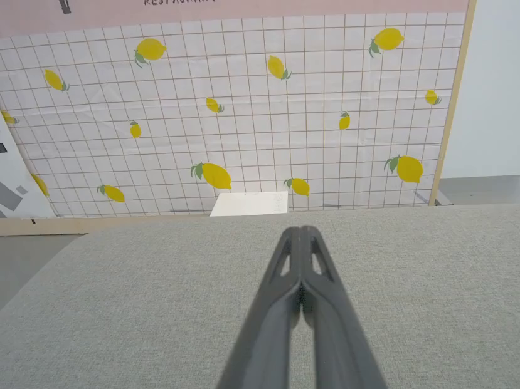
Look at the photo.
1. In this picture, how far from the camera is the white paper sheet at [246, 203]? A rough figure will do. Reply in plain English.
92 centimeters or so.
